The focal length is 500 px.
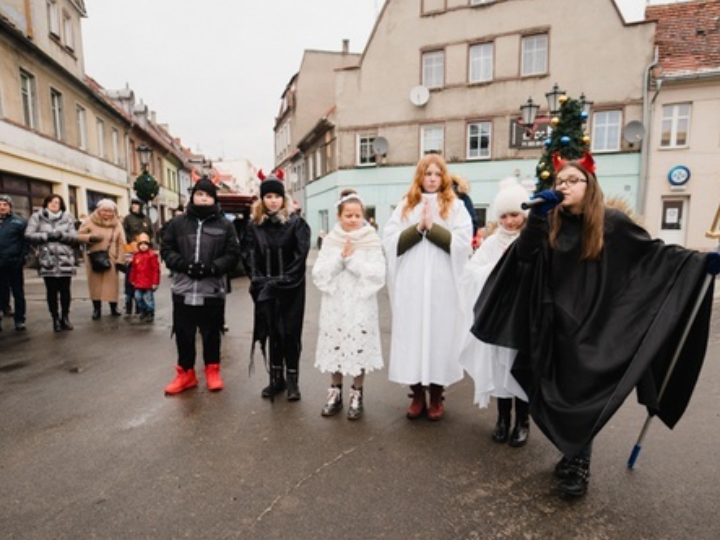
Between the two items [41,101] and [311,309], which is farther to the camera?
[41,101]

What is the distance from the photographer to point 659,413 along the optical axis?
3.22 metres

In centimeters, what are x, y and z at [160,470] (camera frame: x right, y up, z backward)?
(-134, -135, -327)

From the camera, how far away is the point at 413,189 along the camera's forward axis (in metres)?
4.35

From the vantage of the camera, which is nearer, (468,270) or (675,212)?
(468,270)

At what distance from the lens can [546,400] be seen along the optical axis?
3.17 metres

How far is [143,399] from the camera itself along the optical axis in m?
4.72

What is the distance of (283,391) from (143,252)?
4931 millimetres

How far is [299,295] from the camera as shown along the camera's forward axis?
15.8ft

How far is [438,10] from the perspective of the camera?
2344 cm

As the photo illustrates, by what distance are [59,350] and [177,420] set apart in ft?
11.5

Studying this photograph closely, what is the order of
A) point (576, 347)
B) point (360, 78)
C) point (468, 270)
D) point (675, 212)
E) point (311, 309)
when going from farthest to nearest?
point (360, 78) → point (675, 212) → point (311, 309) → point (468, 270) → point (576, 347)

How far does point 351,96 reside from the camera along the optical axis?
2495cm

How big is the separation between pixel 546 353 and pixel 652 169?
2095cm

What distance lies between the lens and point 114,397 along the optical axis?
4.77 m

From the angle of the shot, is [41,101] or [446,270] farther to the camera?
[41,101]

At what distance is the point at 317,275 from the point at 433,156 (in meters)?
1.40

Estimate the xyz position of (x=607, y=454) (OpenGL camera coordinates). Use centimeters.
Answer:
(177, -133, -361)

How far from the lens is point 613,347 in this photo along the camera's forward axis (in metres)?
3.05

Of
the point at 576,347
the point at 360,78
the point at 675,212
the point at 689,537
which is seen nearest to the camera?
the point at 689,537

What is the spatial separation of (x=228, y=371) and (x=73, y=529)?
312 centimetres

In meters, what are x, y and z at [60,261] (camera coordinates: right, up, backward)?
(-4.71, 0.13, -7.84)

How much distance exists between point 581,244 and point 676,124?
2127 cm
